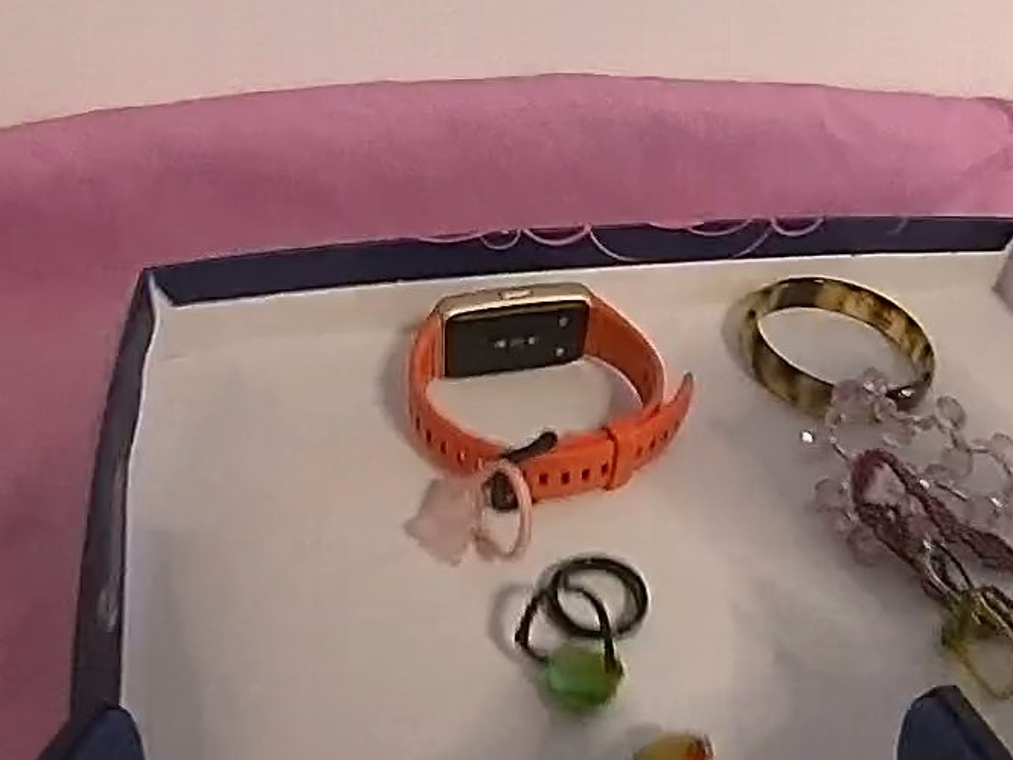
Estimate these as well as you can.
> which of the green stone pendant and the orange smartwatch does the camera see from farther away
The orange smartwatch
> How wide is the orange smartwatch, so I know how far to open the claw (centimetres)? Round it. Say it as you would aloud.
Seven centimetres
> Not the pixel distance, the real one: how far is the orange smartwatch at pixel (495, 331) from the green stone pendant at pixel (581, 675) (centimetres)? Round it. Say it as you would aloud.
Ten centimetres
